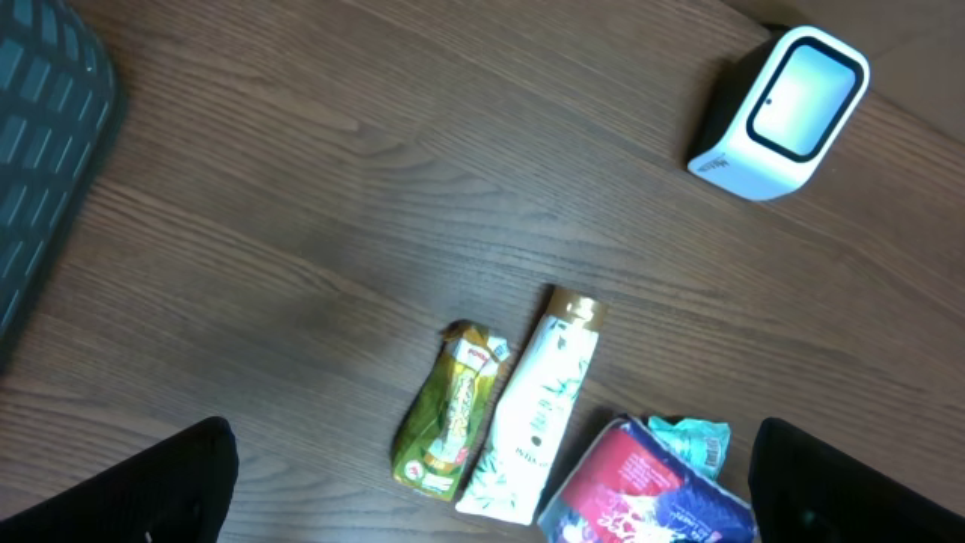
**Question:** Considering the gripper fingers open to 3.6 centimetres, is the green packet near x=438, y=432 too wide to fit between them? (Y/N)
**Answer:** Y

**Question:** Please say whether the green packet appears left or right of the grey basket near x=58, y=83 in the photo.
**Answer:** right

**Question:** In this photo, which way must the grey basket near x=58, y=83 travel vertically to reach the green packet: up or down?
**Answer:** down

